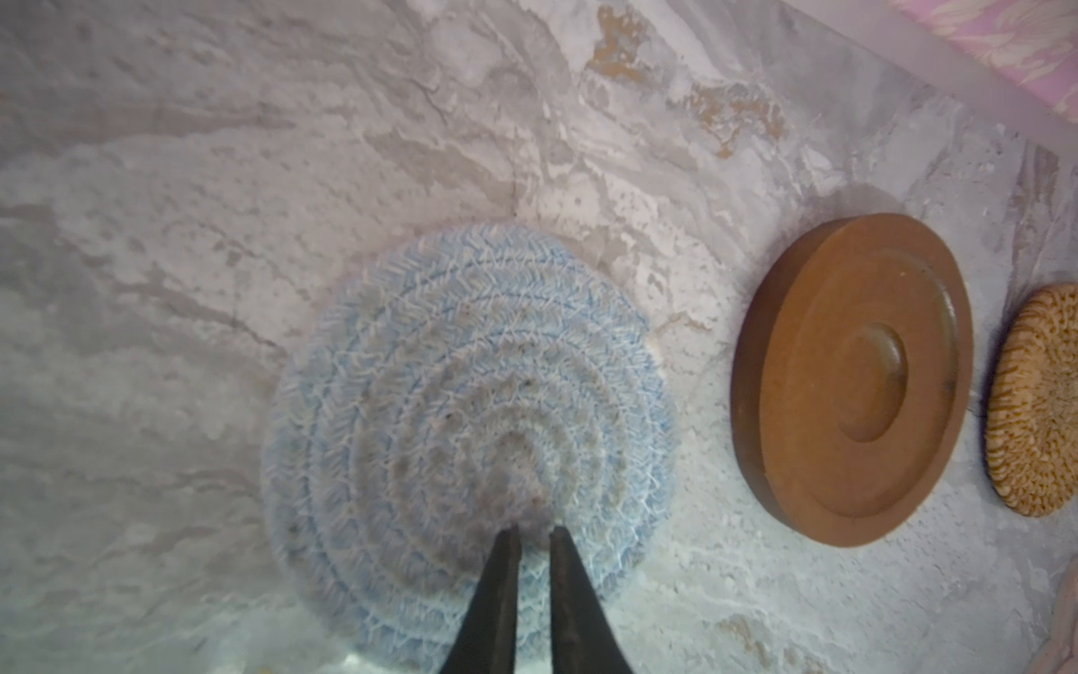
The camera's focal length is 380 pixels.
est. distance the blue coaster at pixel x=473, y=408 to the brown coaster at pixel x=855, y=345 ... 13.5 cm
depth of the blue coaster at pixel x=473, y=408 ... 9.3 cm
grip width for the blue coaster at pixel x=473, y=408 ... 10.5 cm
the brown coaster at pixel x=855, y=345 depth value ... 13.3 cm
